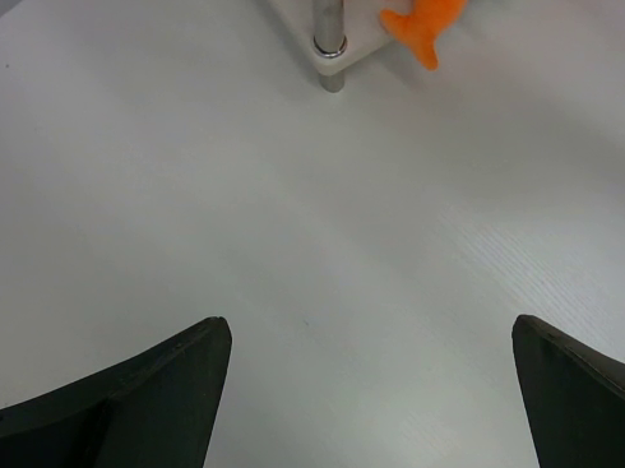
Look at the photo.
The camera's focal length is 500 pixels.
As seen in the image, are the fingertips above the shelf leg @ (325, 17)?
No.
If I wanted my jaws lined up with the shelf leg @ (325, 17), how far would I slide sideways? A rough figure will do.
3 centimetres left, roughly.
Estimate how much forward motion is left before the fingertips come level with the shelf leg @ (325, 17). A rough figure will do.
Looks like 30 centimetres.
